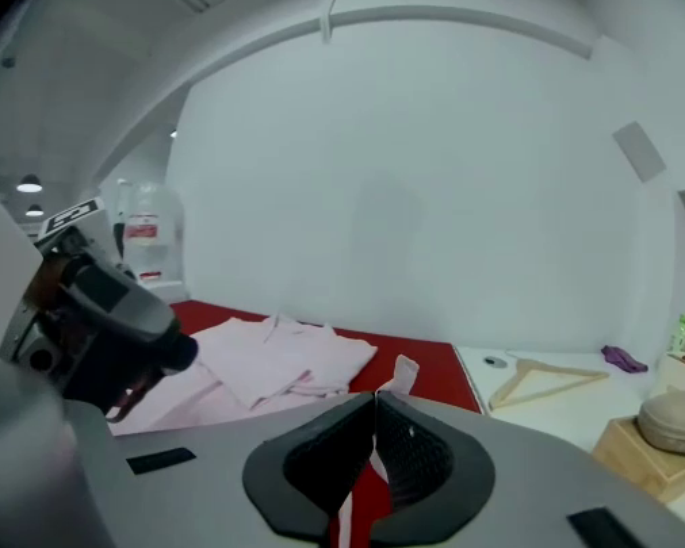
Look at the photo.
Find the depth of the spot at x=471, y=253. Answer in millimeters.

530

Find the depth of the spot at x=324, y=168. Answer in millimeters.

676

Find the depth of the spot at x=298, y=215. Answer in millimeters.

714

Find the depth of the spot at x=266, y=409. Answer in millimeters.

277

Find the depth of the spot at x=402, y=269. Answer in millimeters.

601

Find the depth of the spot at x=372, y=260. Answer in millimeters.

632

